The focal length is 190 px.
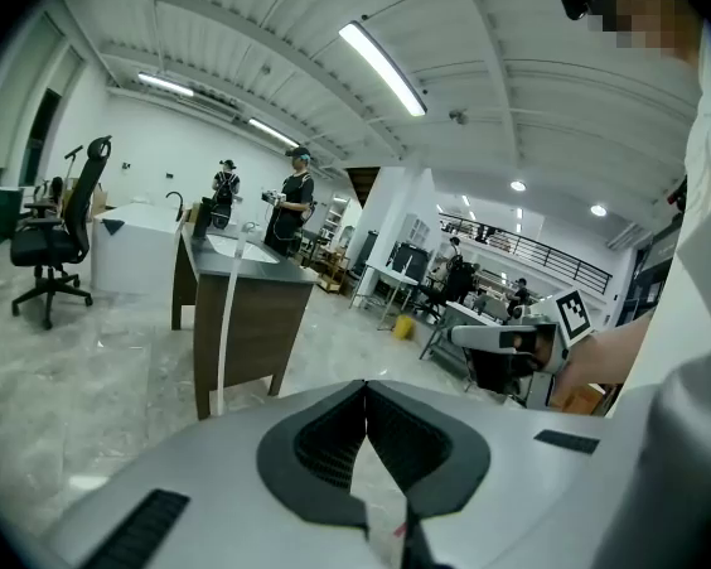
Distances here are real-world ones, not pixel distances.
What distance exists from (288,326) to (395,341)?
1.78 metres

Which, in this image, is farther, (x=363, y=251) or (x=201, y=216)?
(x=363, y=251)

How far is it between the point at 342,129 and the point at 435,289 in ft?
11.09

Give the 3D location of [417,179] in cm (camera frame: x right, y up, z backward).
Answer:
(103.1, 176.1, -287.2)

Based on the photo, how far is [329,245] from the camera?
3518mm

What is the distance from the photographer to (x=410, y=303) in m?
2.85

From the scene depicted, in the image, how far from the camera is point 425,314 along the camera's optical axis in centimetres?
308.1

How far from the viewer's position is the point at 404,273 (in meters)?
2.72

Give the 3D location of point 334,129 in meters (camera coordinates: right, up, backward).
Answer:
(-0.416, 2.967, -3.064)

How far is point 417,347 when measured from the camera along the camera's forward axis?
7.726 ft

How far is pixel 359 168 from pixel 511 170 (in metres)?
3.28

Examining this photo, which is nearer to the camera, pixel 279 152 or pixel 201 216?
pixel 201 216

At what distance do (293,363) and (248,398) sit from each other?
0.43 metres

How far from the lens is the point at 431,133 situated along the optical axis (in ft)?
7.33

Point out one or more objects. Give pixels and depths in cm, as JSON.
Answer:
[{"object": "broom handle", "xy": [225, 334], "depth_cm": 50.4}]

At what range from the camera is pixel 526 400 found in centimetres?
15.9

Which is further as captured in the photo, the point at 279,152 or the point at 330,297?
the point at 279,152

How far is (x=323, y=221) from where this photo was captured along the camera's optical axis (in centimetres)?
525.4
